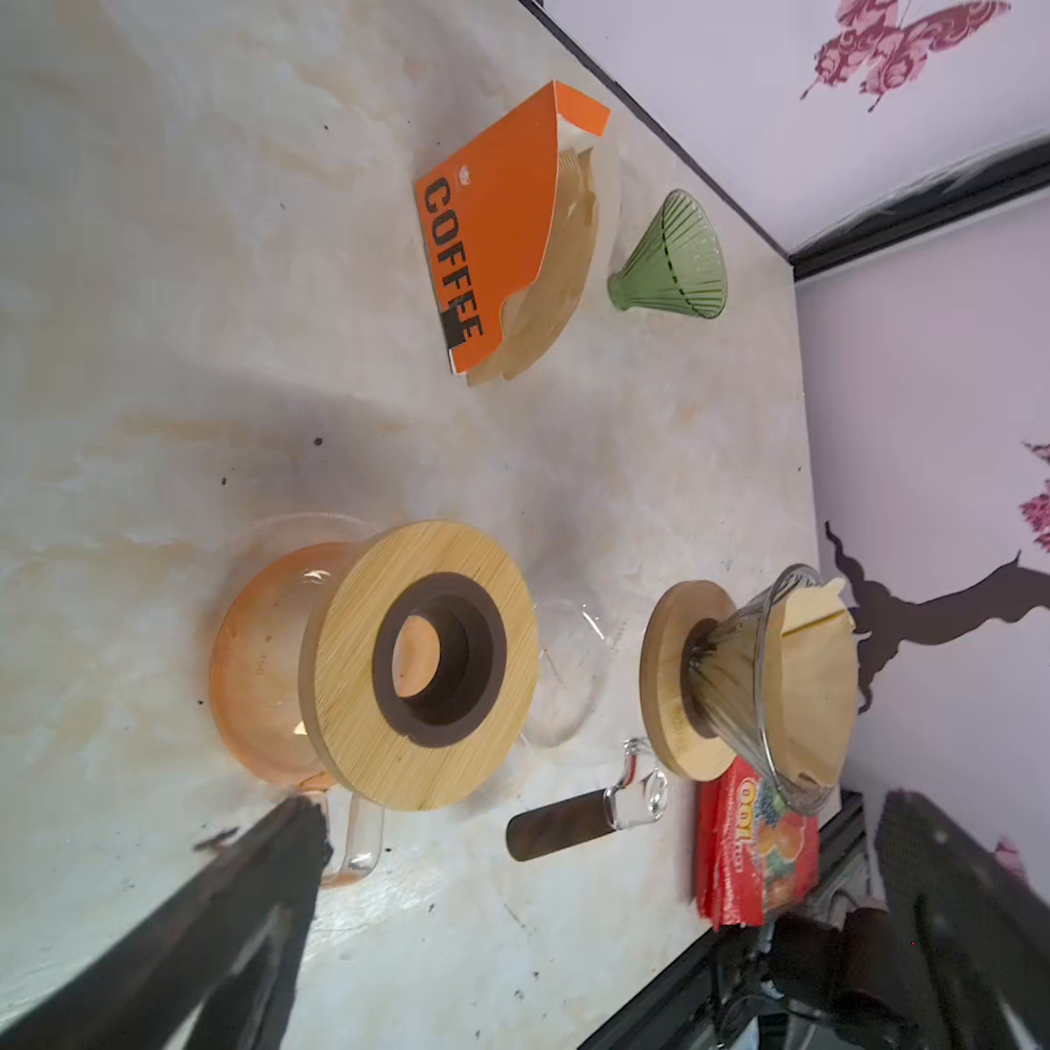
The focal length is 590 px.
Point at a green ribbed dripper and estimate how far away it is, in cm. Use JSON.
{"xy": [684, 238], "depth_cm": 49.3}
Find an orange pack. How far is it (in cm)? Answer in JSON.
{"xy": [486, 194], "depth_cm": 32.5}
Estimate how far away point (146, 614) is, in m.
0.24
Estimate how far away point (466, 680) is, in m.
0.24
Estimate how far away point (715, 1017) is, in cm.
48.3
